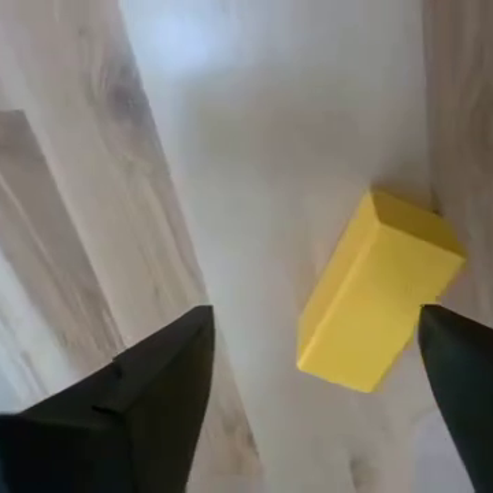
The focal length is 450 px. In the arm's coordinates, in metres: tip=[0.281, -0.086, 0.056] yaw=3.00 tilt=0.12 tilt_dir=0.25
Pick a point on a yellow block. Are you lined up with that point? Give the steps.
Yellow block: pixel (377, 291)
Spot straight below the gripper: (321, 244)
Error right in the picture: about 0.017 m
Error up in the picture: about -0.002 m
Picture right, in the arm's axes = (cos(yaw), sin(yaw)) = (cos(3.00), sin(3.00)) = (-0.990, 0.141)
Picture up, in the arm's axes = (-sin(yaw), cos(yaw)) = (-0.141, -0.990)
Move = error right * picture right + error up * picture up = 0.017 * (-0.990, 0.141) + (-0.002) * (-0.141, -0.990) = (-0.017, 0.004) m
Target = tip + move = (0.281, -0.086) + (-0.017, 0.004) = (0.264, -0.082) m
Distance to move = sqrt((-0.017)^2 + 0.004^2) = 0.017 m
Lined up (within 0.02 m)? 0.017 < 0.02, so yes
